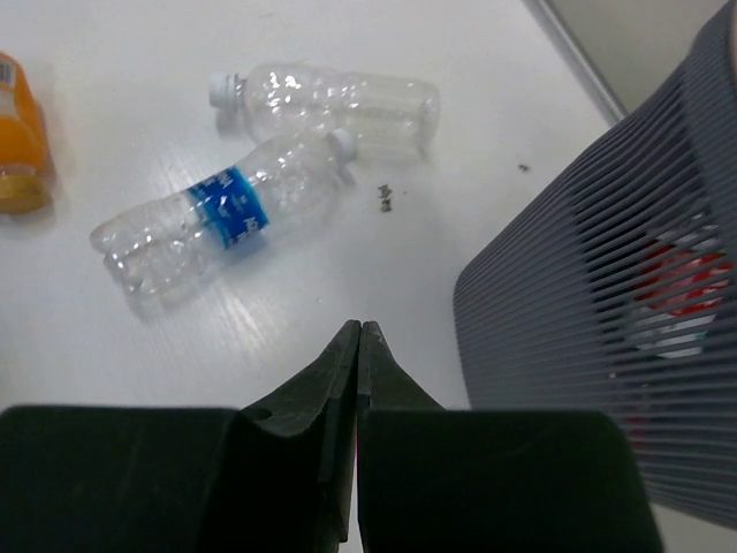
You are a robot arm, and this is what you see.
Q: If only the right half of the picture were blacked out, would the orange bottle at [21, 133] be mostly blacked out too?
A: no
Q: Suppose a light puff of air blows the orange bottle at [21, 133] slightly toward the camera's right. Do the orange bottle at [21, 133] and the white cap at [341, 141] end up closer together or further apart?
A: closer together
